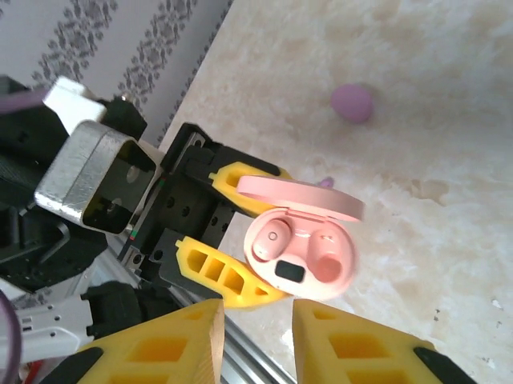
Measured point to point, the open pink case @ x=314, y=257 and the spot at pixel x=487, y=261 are 0.26 metres apart.
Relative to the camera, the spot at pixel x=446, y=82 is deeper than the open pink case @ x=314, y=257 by 0.23 metres.
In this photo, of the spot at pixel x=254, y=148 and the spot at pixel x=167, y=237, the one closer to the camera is the spot at pixel x=167, y=237.
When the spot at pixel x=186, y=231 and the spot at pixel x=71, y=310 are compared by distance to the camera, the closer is the spot at pixel x=186, y=231.
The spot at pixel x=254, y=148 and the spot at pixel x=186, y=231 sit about 0.34 metres from each other.
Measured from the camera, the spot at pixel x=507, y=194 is 0.32 metres away.
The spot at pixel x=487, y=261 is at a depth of 0.31 metres.
